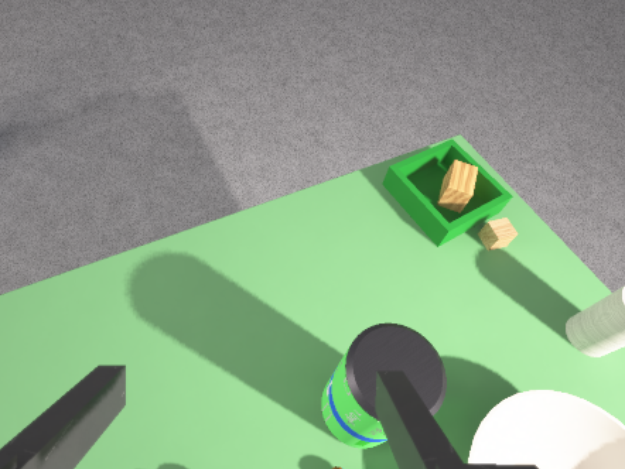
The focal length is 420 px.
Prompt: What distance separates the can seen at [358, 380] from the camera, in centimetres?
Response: 26.3 centimetres

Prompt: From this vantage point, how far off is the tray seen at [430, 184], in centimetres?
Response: 52.2 centimetres

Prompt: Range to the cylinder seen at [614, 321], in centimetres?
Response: 38.1 centimetres

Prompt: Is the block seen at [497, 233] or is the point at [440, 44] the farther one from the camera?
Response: the point at [440, 44]

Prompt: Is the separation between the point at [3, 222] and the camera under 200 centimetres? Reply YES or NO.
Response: YES

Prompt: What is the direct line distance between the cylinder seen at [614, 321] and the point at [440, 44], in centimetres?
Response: 185.7 centimetres

